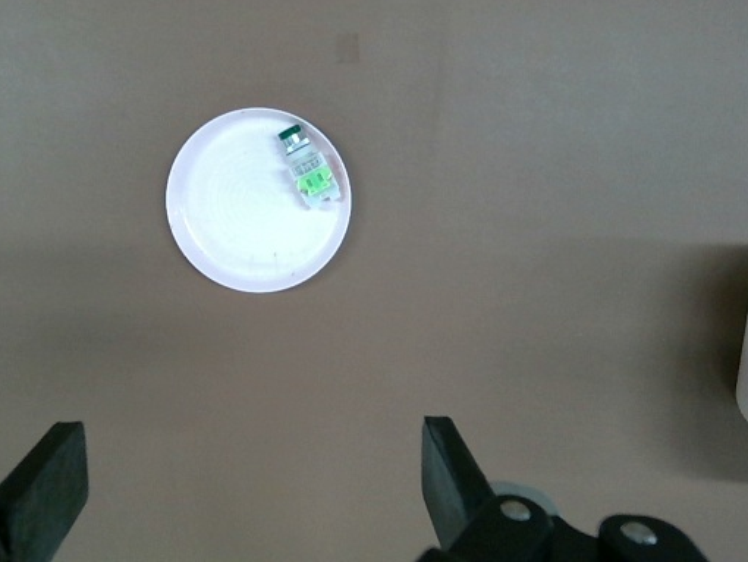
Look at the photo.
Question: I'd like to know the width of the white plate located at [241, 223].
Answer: Around 0.184 m

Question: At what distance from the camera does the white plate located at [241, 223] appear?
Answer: Around 0.582 m

